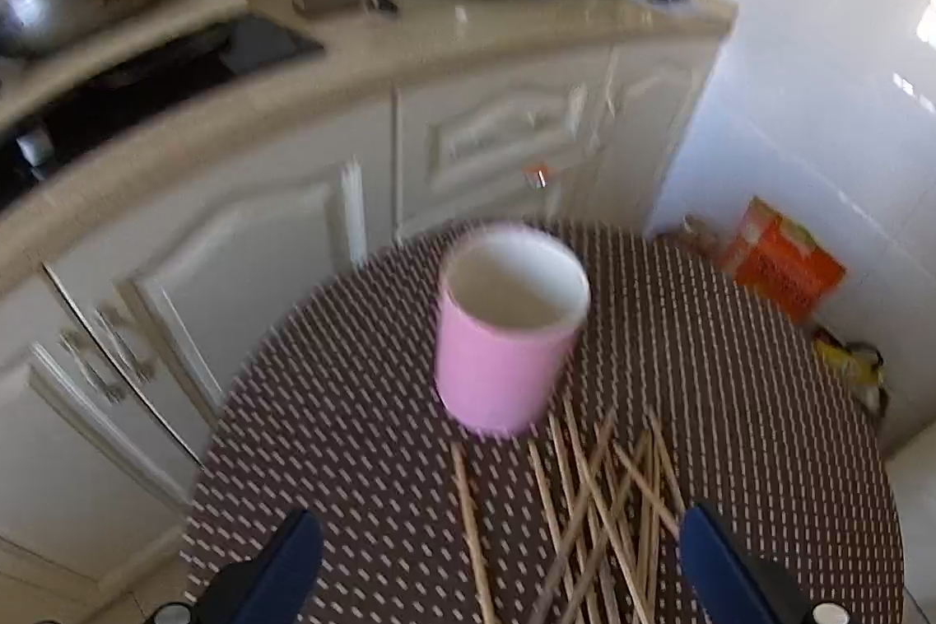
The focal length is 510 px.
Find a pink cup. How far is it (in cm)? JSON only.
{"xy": [515, 291], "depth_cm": 34.6}
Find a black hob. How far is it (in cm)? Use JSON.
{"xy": [222, 53], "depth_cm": 45.2}
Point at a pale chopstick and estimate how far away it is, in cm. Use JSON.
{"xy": [455, 450], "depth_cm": 34.6}
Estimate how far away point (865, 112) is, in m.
0.720
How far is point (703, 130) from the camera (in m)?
1.045
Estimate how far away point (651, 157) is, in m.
1.076
